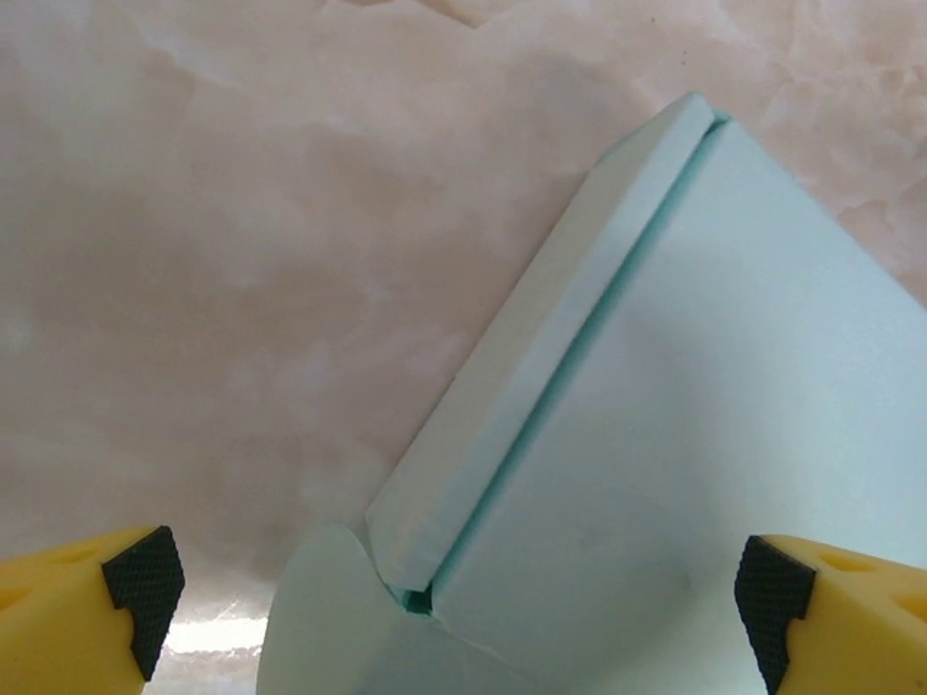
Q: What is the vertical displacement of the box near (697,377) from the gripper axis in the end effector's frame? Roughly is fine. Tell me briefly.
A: Target offset 1 in up.
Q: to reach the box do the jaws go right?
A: yes
